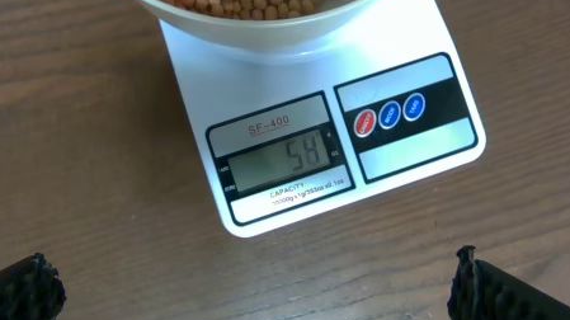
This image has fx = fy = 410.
Say whether the arm needs to shift left or right to align with the scale @ 210,88.
1. right
2. left
2. left
Is the robot's tool lined up with the LCD @ 286,160, allowing 0.89 inches of error?
1. No
2. Yes
1. No
Approach-axis distance from fingertips to the LCD @ 286,160, please.
1. 2.3 inches
2. 0.5 inches
3. 1.1 inches
4. 4.8 inches
4. 4.8 inches
Estimate depth: the scale @ 210,88.
1. 8.8 inches
2. 4.1 inches
3. 18.7 inches
4. 1.9 inches
1. 8.8 inches
